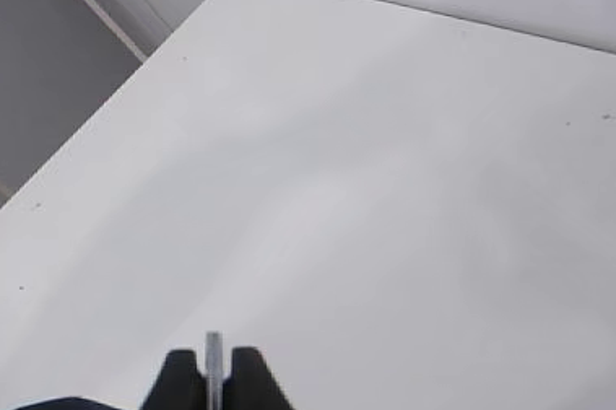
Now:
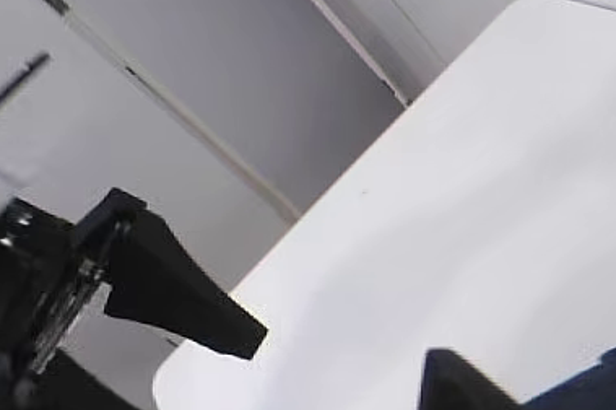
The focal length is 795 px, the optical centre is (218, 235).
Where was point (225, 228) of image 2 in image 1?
out of view
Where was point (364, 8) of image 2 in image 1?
[127, 13]
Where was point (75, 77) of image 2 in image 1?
out of view
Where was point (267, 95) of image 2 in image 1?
[28, 108]
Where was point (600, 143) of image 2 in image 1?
[279, 131]
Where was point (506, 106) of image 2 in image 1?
[201, 95]
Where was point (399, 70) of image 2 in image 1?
hidden
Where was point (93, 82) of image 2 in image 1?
out of view
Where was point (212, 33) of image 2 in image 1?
out of view
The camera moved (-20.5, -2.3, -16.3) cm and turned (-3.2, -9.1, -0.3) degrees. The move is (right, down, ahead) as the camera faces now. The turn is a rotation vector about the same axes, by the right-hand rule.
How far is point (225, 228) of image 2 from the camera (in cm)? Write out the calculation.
In image 1: out of view, so can't triangulate
Depth ≈ 160.5 cm
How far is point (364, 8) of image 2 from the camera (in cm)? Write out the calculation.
In image 1: (127, 13)
Lens distortion: small
With the camera's turn undone = (127, 13) rotated by (3.2, 9.1, 0.3) degrees = (255, -35)
Parallax in x = 255 - 364 = -109 px
Pixels from centre = 255 - 218 = 37 px
Depth = (focal length × move right - pixels from centre × move ahead) / parallax = (795 × (-20.5) - 37 × (-16.3)) / (-109) = (-16297.5 - (-603.1)) / (-109) = -15694.4 / (-109) = 144.0 cm
